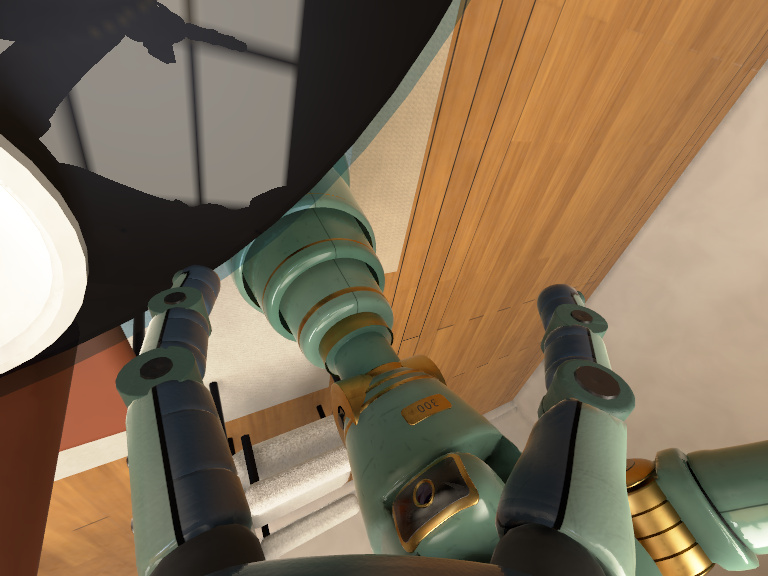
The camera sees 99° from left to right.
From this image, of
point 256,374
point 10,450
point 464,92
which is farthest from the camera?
point 256,374

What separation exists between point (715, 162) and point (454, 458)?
3137 mm

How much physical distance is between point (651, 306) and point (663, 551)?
3161 mm

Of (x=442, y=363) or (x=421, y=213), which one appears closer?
(x=421, y=213)

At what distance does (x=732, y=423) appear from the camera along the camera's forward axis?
2.44 metres

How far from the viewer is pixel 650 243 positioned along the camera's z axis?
2677 millimetres

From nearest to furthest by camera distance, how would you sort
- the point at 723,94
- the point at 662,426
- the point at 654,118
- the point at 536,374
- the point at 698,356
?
the point at 654,118 < the point at 723,94 < the point at 698,356 < the point at 662,426 < the point at 536,374

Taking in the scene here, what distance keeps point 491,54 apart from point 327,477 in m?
1.59

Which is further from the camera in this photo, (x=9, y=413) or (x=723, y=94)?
(x=723, y=94)

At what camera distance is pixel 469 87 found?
1158 mm

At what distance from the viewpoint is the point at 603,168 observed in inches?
74.24

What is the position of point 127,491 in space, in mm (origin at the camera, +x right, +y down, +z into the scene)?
(-1326, 1052, 1688)

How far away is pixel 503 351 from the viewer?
301.4 centimetres

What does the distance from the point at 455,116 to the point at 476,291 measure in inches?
45.12

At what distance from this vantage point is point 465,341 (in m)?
2.48

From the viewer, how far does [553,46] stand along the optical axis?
1.22m

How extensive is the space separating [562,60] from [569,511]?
1.68m

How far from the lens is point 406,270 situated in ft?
5.34

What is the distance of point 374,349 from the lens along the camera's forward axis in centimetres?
47.5

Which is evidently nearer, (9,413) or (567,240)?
(9,413)

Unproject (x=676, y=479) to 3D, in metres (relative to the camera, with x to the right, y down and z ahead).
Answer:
(0.279, 0.183, 0.312)

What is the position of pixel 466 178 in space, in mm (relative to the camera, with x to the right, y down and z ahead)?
(361, -479, 1427)

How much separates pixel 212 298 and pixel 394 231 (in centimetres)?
134.6
